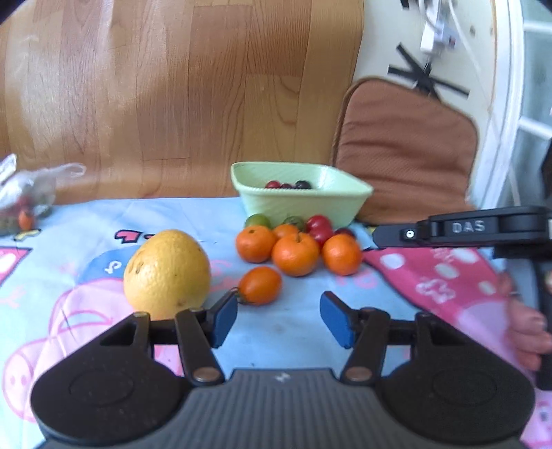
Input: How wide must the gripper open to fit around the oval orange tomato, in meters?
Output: It measures about 0.034 metres.
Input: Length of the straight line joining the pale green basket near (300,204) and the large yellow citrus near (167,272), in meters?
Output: I'd say 0.172 metres.
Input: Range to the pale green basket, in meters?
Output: 0.281 metres from the camera.
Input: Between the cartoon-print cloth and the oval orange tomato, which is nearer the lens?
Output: The closer one is the oval orange tomato.
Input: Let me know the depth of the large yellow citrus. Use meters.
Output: Somewhere near 0.148 metres.
